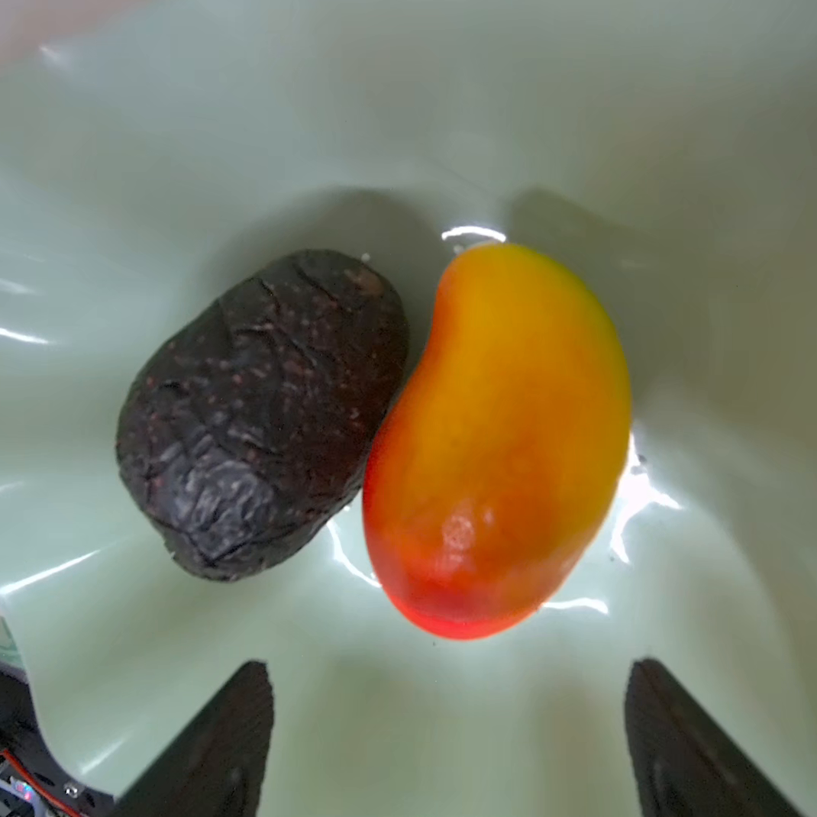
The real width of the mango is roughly 1.9 in.
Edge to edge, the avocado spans 2.7 in.
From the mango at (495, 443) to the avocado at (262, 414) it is 1.8 in.
